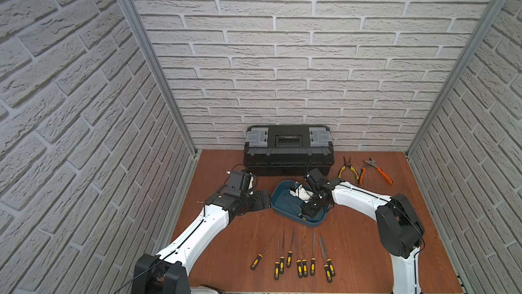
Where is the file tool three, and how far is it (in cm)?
(282, 258), 86.2 cm
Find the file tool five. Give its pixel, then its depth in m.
(300, 267), 0.842 m
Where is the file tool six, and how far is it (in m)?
(304, 273), 0.824 m
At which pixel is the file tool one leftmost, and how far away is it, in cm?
(254, 266), 84.6 cm
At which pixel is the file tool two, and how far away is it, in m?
(277, 264), 0.852 m
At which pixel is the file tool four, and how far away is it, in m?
(290, 252), 0.880 m
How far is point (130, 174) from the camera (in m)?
0.78
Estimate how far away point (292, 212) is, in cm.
92.8
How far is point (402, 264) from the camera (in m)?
0.57
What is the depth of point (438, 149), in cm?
104.0
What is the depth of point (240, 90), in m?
1.00
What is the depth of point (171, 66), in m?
0.92
